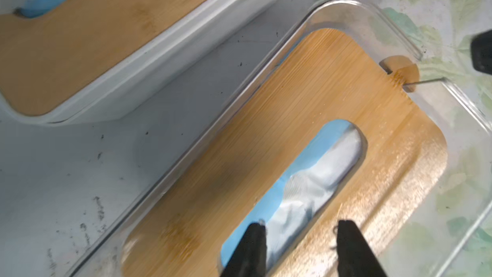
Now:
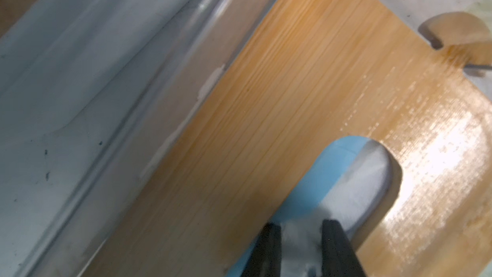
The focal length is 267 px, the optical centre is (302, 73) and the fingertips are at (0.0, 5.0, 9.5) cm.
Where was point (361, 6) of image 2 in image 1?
[348, 47]
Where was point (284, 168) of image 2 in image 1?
[299, 135]
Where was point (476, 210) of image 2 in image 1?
[410, 173]
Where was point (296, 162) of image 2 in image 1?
[306, 132]
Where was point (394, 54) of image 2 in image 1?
[365, 74]
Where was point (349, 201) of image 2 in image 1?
[335, 162]
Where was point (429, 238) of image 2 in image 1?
[382, 188]
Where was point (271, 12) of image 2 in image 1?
[300, 44]
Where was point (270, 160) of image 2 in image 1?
[291, 129]
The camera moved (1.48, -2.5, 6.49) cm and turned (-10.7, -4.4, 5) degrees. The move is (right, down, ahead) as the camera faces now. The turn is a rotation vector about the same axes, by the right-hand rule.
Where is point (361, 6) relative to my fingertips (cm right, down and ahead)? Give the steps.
Same point in image 1: (348, 47)
Lens distortion: small, but non-square pixels can throw off triangulation
Estimated depth ≈ 9.2 cm
Right of the camera ≈ 2.0 cm
Down from the camera ≈ -2.1 cm
Offset = (right, down, depth) - fingertips = (2.0, -2.1, 9.2) - (0.0, 5.0, 9.5) = (2.0, -7.1, -0.3) cm
Between the fingers? no
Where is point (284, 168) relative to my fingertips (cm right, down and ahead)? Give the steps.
Same point in image 1: (299, 135)
Lens distortion: small
With the camera's turn undone = (299, 135) rotated by (10.7, 4.4, -5) degrees = (323, 83)
Shift in y = 83 - 168 = -85 px
Pixels from centre = 83 - 73 = 10 px
Depth = (focal length · move down - pixels from centre · move ahead) / shift = (267 · (-2.5) - 10 · 6.49) / (-85) = (-667.5 - 64.9) / (-85) = -732.4 / (-85) = 8.6 cm
Right of the camera ≈ -0.6 cm
Down from the camera ≈ 2.8 cm
Offset = (right, down, depth) - fingertips = (-0.6, 2.8, 8.6) - (0.0, 5.0, 9.5) = (-0.6, -2.2, -0.9) cm
Between the fingers? no
